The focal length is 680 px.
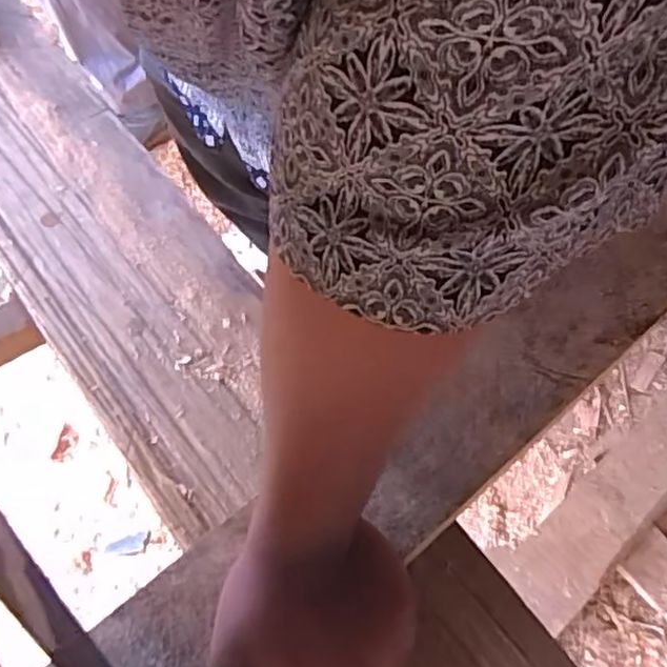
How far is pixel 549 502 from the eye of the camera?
1172 millimetres

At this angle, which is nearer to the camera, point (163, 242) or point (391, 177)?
point (391, 177)

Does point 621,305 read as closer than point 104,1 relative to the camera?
Yes

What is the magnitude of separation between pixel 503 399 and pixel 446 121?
33.3cm

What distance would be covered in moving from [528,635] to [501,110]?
384 mm

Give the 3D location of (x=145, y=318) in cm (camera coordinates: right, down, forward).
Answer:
(-14.5, -1.4, 55.2)

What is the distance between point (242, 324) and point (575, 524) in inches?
29.99

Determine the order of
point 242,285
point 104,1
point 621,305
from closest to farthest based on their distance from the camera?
point 621,305, point 242,285, point 104,1

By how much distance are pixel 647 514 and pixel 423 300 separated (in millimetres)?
1047

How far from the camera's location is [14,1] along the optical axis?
0.717 m

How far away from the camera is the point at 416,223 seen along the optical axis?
0.641 ft

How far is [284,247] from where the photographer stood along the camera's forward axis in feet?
0.770

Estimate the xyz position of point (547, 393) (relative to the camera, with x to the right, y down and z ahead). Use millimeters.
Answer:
(153, 42, 473)

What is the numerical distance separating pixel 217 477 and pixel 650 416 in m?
0.975

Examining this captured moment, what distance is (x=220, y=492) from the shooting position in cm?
48.9

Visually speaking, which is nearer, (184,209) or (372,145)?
(372,145)

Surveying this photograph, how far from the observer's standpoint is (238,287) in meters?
0.563

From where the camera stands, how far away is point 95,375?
1.739 ft

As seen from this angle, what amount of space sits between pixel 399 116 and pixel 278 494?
0.712 feet

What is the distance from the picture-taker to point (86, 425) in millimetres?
1337

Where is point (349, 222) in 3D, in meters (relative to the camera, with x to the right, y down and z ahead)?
(0.006, -0.035, 0.207)

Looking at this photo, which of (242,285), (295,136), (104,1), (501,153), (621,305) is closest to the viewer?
(501,153)

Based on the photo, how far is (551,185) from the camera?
0.581 ft
